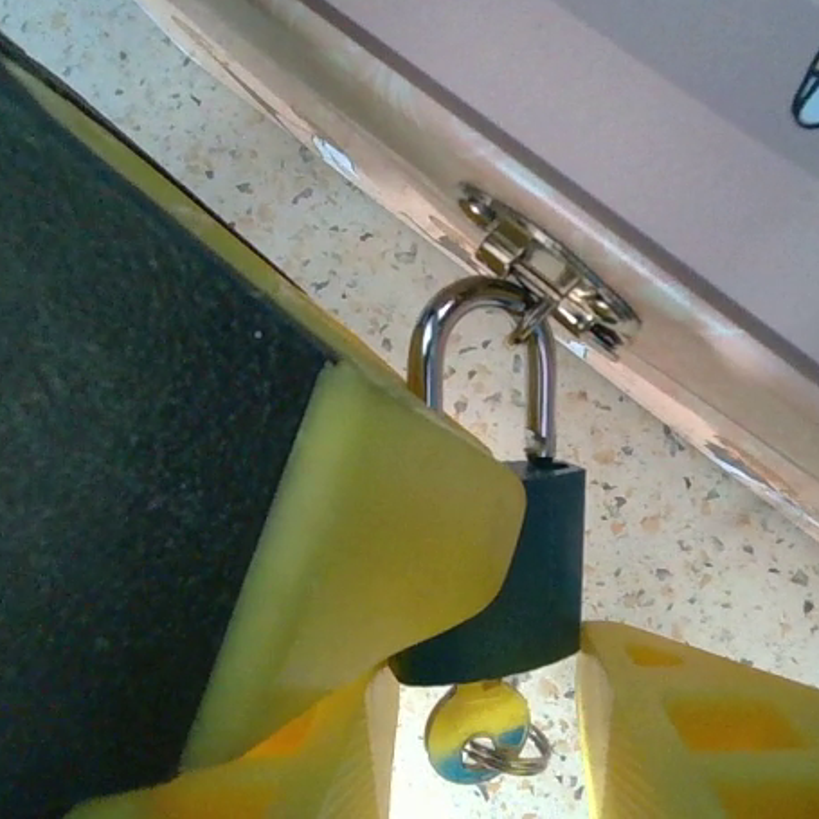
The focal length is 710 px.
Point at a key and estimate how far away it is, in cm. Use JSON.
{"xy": [477, 733], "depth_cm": 9.3}
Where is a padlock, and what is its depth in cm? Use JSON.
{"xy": [519, 567], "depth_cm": 8.8}
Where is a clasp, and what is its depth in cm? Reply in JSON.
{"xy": [537, 288], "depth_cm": 9.0}
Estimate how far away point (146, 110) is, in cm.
16.0
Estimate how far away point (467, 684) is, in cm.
9.0
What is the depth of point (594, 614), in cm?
14.3
